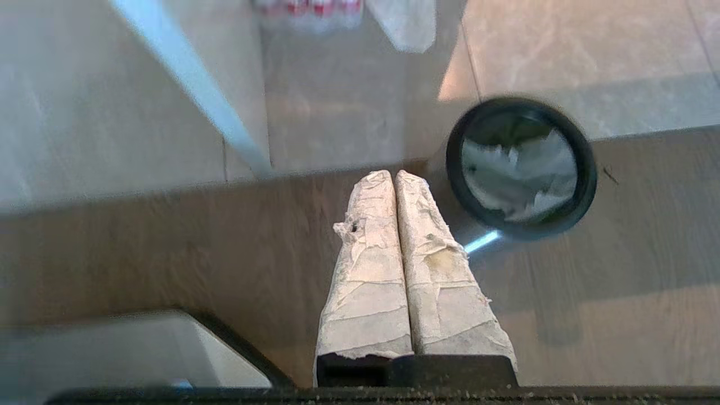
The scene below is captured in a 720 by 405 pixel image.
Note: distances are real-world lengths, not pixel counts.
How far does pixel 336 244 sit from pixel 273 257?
0.138 metres

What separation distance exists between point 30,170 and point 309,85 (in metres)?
0.655

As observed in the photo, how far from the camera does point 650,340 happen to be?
0.784 meters

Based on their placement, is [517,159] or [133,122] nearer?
[517,159]

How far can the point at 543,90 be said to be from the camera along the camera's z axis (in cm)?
90.2

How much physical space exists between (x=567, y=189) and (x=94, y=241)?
0.913 m

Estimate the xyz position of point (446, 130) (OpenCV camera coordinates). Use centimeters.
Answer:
(20.4, -17.6, 86.4)

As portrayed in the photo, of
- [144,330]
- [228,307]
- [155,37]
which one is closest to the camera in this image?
[155,37]

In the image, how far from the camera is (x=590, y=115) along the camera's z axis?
894 mm

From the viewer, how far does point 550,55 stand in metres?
0.928

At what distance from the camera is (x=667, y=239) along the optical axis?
2.759 feet

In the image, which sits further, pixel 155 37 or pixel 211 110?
pixel 211 110

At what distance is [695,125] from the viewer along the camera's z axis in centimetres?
91.8

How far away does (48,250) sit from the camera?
764mm

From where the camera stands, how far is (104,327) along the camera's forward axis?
1.611 feet

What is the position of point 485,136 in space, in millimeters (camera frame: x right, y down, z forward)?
(187, -103, 548)

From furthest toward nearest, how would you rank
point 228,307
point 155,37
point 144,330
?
1. point 228,307
2. point 144,330
3. point 155,37

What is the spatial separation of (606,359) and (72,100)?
1.338 meters

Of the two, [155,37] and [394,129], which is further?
[394,129]

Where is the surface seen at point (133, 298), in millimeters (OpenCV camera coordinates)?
(-474, 196, 749)

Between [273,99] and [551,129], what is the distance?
61.1cm

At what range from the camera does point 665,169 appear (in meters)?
0.882

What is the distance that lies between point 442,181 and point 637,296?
24.43 inches
